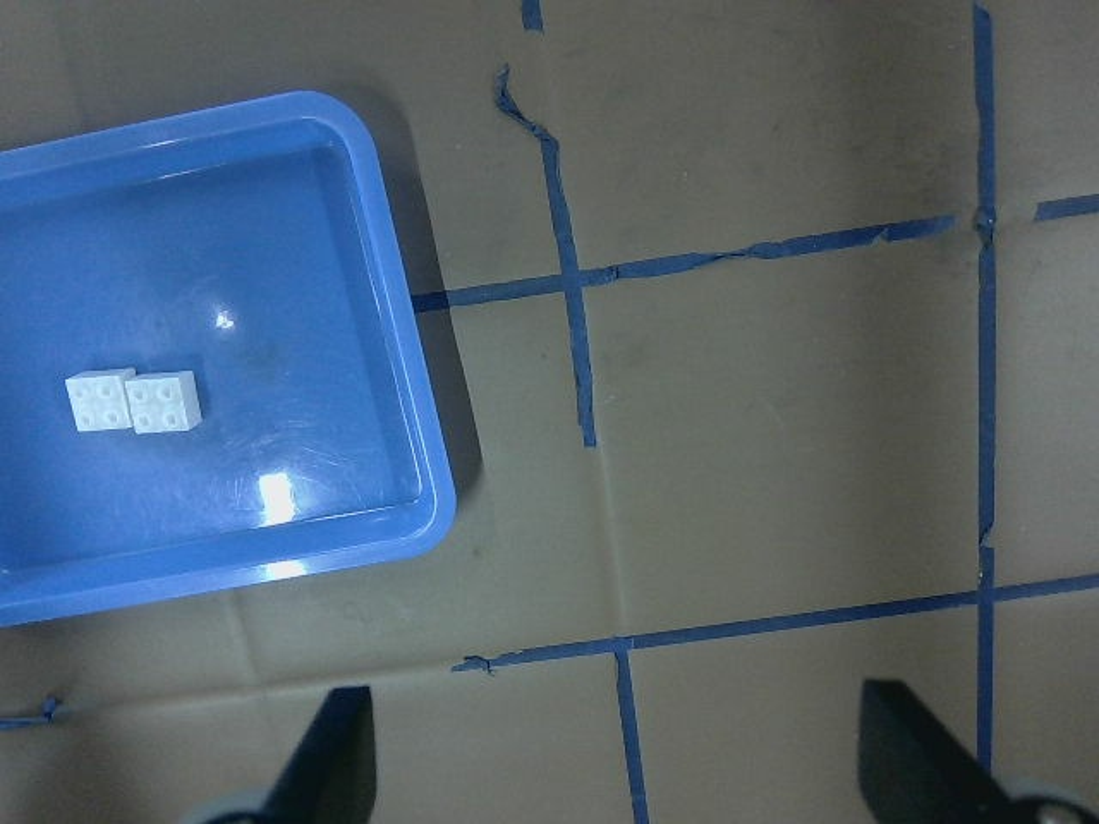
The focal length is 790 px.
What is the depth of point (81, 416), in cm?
46.2
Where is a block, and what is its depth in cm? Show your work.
Position in the image: (97, 393)
Edge pixels: (99, 372), (105, 430)
Size in pixels = sqrt((105 - 99)^2 + (430 - 372)^2) = 58 px
Physical size ≈ 3.5 cm
Distance from the camera = focal length * physical size / size in pixels = 790 * 3.5 / 58 = 47.7 cm
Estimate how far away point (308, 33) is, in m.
0.427
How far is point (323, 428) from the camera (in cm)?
48.4
